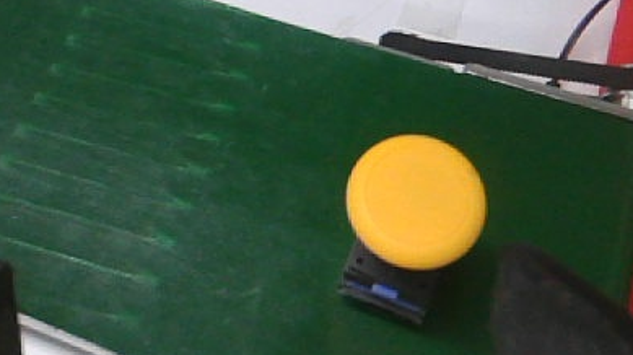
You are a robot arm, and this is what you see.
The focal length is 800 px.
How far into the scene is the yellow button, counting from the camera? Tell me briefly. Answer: Roughly 23.4 centimeters from the viewpoint.
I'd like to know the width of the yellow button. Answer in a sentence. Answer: I'd say 4.0 centimeters.
